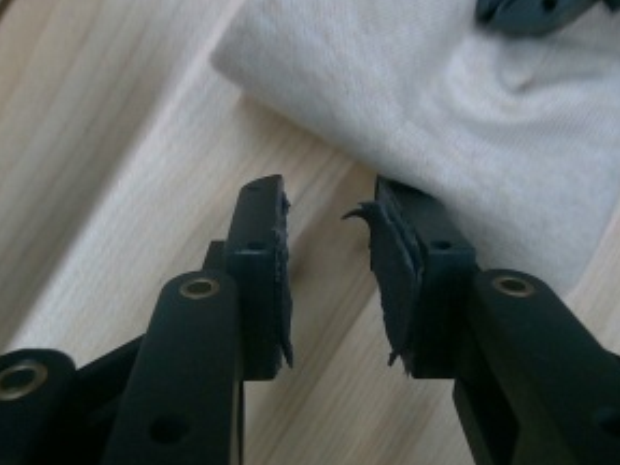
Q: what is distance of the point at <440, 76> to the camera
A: ~92 mm
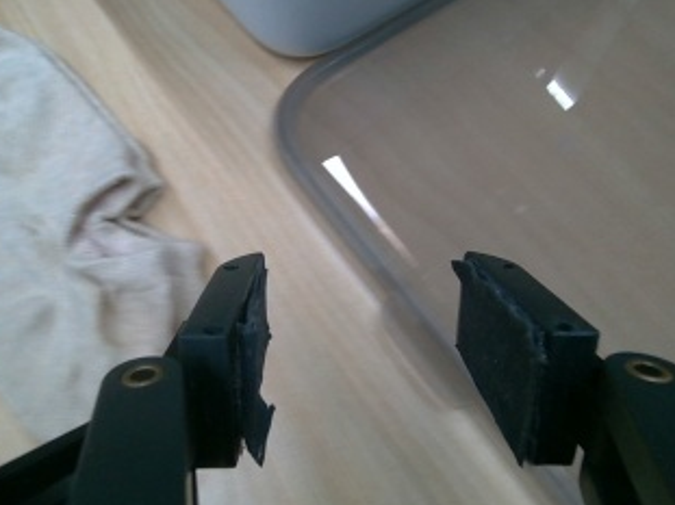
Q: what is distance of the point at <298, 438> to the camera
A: ~153 mm
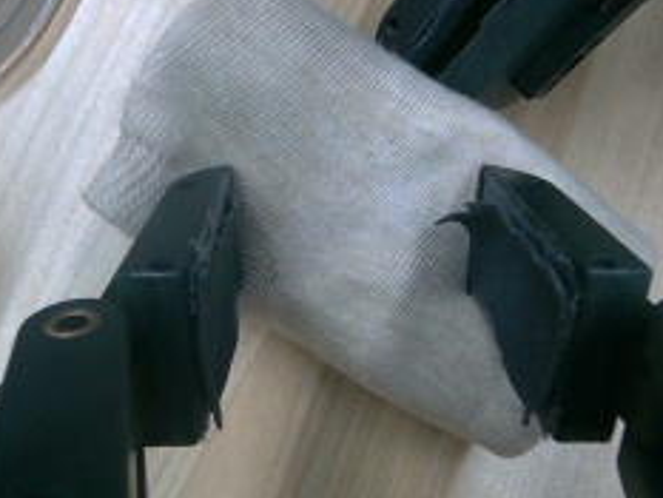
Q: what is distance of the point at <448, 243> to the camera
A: ~95 mm
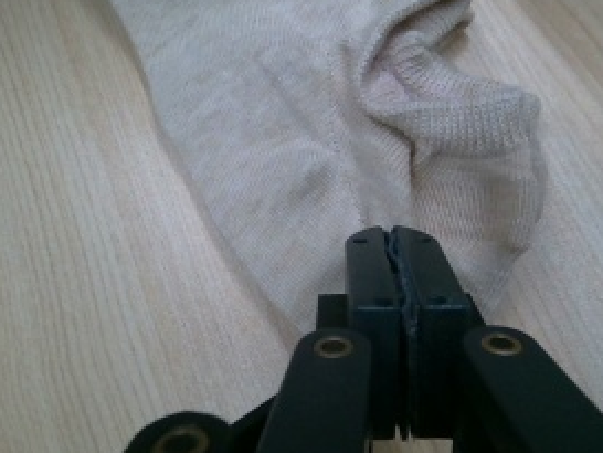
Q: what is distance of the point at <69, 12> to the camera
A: ~154 mm
